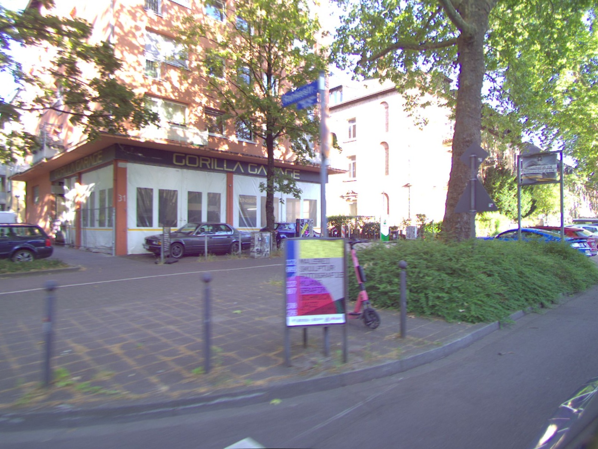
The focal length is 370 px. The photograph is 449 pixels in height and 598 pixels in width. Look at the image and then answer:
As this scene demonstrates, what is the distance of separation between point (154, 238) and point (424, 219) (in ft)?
66.4

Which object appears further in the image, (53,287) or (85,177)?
(85,177)

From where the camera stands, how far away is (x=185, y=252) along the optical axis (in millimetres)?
14596

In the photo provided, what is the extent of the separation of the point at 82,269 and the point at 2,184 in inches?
1361

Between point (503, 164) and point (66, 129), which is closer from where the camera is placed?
point (66, 129)

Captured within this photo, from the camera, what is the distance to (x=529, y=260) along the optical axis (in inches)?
310

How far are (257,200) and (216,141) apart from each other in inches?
151

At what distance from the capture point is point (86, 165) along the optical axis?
1761cm

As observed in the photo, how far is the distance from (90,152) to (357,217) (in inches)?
837

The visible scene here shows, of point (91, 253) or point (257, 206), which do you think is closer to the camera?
point (91, 253)

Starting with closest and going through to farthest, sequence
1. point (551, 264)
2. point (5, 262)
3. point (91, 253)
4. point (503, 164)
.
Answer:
point (551, 264)
point (5, 262)
point (91, 253)
point (503, 164)

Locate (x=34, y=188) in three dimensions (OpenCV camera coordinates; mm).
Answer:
(-19371, -2505, 25984)

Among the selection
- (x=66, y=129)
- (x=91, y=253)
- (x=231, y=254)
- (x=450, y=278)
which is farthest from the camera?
(x=66, y=129)

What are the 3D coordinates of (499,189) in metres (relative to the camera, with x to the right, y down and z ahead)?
(20.02, -3.35, 38.50)

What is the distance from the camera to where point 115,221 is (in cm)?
1504

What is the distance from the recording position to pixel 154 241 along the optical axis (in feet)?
45.8

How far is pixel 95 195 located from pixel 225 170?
627 cm

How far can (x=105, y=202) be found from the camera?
16248mm

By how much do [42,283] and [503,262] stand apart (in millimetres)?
10084

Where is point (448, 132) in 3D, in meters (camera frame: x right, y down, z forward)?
(14.16, -8.47, 36.29)

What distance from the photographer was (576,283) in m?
8.98

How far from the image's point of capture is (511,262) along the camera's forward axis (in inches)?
290

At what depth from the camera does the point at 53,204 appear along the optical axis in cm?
2249
